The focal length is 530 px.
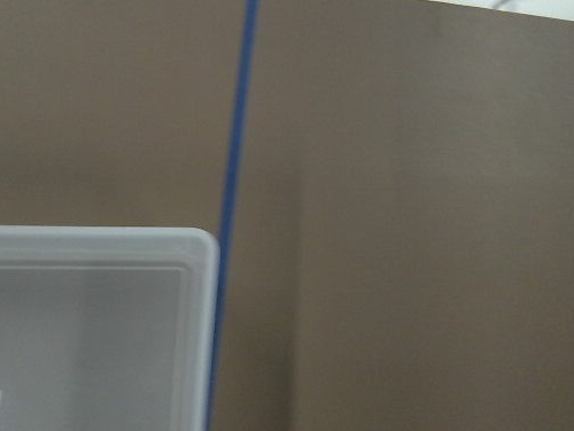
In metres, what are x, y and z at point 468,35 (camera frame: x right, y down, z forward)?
(0.151, -0.151, 0.452)

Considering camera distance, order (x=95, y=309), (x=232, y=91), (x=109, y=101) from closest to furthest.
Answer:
(x=95, y=309), (x=109, y=101), (x=232, y=91)

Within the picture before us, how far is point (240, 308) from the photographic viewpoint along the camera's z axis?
14.75 inches

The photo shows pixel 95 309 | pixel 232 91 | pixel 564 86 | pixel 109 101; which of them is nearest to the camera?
pixel 95 309

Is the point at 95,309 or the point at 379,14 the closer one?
the point at 95,309

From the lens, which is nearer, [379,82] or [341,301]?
[341,301]

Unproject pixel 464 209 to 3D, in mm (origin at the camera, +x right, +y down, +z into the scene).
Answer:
(138, -5, 427)

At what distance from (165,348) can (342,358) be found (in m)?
0.125

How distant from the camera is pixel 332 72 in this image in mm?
423

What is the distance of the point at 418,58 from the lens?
44.0cm

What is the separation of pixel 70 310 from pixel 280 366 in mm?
148

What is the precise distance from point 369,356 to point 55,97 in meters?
0.293

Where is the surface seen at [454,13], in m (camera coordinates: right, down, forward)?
(0.140, -0.170, 0.456)

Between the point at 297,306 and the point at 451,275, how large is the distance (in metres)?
0.122

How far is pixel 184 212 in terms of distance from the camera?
388mm

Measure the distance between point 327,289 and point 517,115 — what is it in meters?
0.215

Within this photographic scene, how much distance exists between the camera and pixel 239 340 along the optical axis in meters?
0.371

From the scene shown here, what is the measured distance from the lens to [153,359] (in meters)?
0.361

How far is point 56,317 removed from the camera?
349 millimetres

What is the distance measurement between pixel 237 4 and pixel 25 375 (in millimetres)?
310

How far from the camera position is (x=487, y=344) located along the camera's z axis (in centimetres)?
40.3

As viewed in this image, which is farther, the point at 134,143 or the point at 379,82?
the point at 379,82

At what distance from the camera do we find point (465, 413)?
15.31 inches
